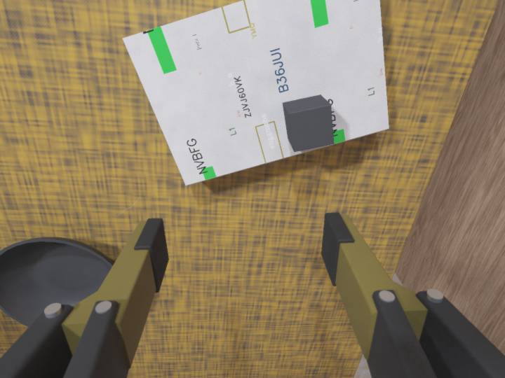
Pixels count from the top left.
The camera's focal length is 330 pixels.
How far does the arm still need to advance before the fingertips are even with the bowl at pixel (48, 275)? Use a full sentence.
Moving straight along its axis, the tool tip reaches the level of the bowl at pixel (48, 275) after 14.7 centimetres.
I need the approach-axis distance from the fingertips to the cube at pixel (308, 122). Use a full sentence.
The forward distance from the fingertips along the approach axis to the cube at pixel (308, 122) is 9.1 centimetres.
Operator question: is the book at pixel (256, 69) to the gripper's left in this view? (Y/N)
N
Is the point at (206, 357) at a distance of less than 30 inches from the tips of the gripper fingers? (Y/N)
Y
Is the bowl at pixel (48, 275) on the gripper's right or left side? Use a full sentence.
To line up with the bowl at pixel (48, 275), the gripper must shift left.
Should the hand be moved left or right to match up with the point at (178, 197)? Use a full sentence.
From the hand's current position, the point at (178, 197) is to the left.
